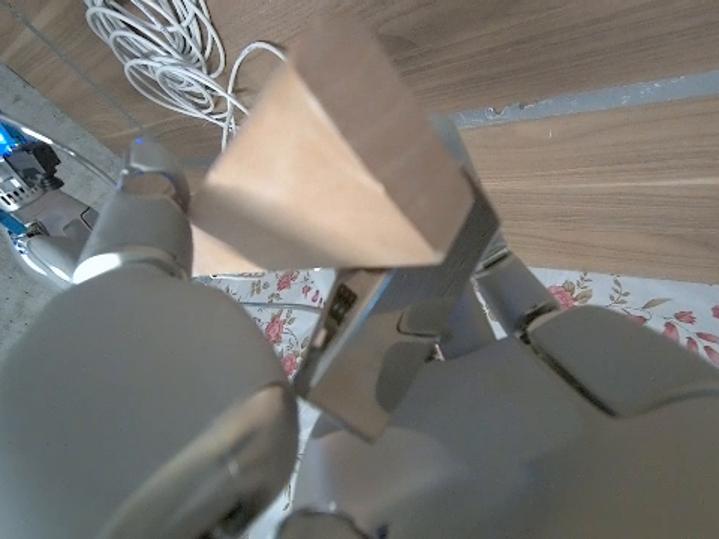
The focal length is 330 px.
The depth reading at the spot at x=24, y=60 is 634mm.
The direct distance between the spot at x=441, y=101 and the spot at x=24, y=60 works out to 763mm.
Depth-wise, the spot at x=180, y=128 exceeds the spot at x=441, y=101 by 256mm.
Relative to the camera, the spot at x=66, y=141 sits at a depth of 755mm.
